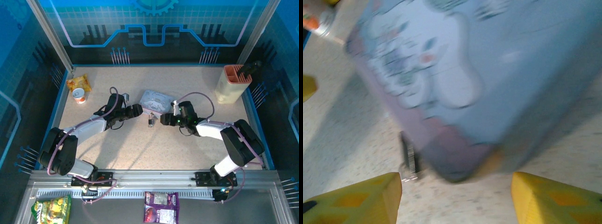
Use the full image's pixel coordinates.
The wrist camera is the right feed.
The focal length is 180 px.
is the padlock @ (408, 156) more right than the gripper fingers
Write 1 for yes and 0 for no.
0
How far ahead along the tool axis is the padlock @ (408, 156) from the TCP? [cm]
approx. 8 cm
